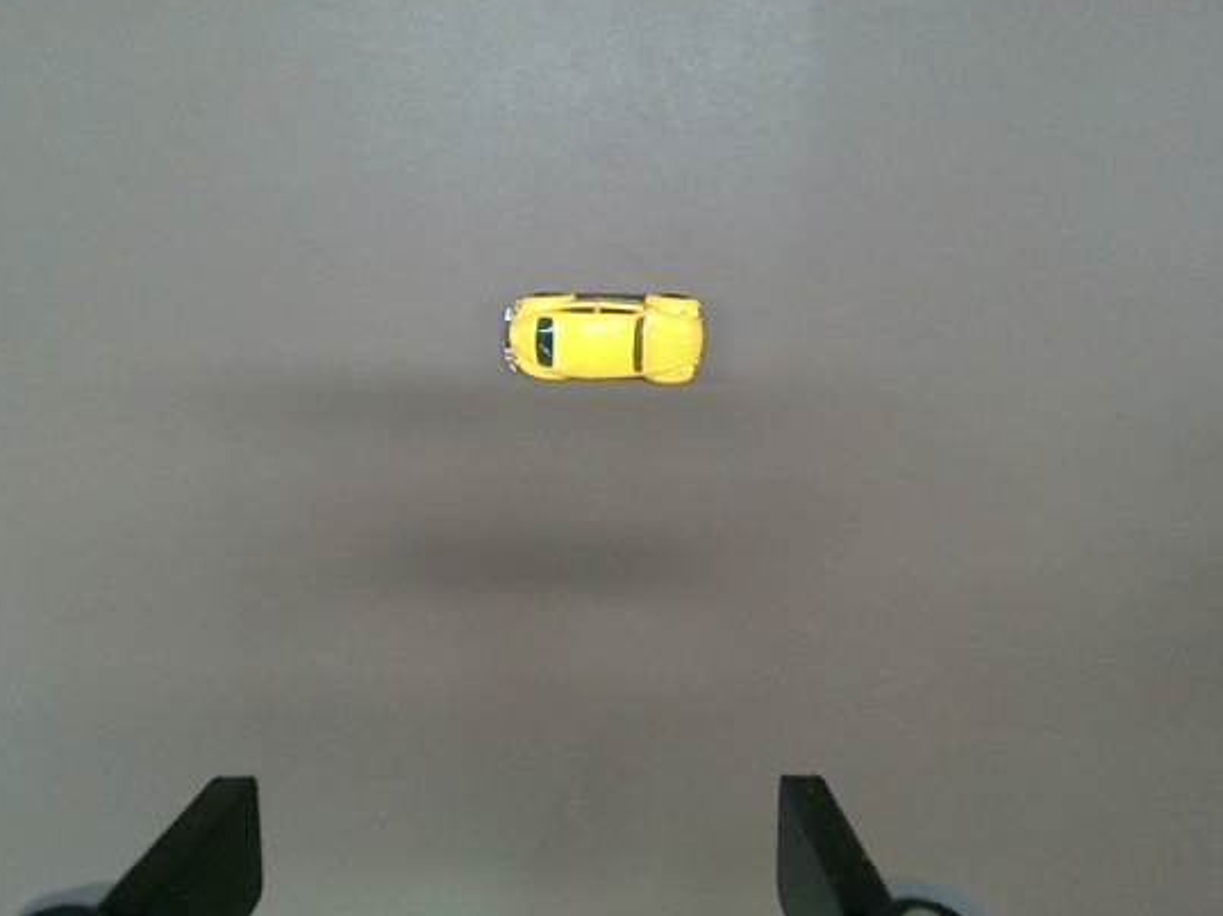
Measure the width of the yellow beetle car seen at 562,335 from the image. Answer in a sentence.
To fit around the yellow beetle car seen at 562,335, the fingers should spread 4.6cm.
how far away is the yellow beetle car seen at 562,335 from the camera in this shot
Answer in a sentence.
The yellow beetle car seen at 562,335 appears at a camera distance of 46.4cm.
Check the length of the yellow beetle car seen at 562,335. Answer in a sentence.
Based on the photo, the length of the yellow beetle car seen at 562,335 is estimated at 10.6cm.
